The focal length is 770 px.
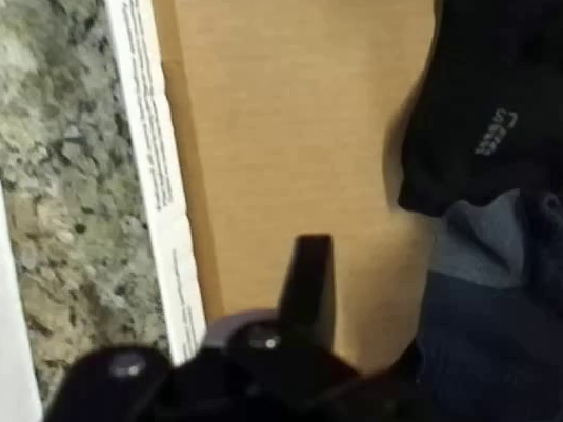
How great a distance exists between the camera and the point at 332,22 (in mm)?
344

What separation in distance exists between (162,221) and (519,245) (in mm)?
159

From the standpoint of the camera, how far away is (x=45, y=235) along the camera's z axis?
40.1cm

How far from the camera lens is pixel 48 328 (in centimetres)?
41.7

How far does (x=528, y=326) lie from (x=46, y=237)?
0.236 metres

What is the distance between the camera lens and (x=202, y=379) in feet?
0.384

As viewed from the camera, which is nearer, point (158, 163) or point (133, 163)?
point (158, 163)

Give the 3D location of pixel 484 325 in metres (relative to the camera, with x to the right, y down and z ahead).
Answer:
(0.090, 0.051, 0.333)

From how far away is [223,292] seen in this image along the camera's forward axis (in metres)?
0.394

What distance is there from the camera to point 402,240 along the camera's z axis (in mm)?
370

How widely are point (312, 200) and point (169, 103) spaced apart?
0.079 meters

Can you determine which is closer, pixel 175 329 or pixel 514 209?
pixel 514 209

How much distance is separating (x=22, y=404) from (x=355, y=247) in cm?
18.5

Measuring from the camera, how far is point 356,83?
1.151 feet

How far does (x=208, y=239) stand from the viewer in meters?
0.386

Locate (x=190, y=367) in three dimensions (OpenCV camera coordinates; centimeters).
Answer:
(-1.3, 2.3, 12.0)

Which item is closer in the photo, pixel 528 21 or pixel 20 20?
pixel 528 21

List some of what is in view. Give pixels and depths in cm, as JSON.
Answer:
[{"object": "cover box", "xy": [295, 21], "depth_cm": 34.7}, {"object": "socks", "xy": [536, 0], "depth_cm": 31.9}]
